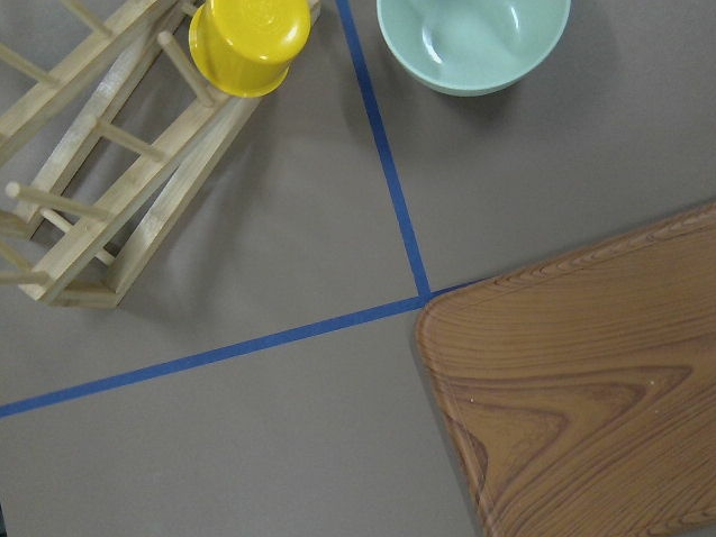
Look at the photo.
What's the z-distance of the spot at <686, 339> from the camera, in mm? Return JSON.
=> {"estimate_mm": 379}
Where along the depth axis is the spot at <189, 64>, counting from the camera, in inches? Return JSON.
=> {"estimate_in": 13.6}
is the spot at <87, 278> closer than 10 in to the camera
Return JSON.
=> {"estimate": false}
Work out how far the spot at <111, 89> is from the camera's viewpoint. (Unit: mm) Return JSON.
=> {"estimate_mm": 442}
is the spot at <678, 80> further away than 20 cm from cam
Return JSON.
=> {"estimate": true}
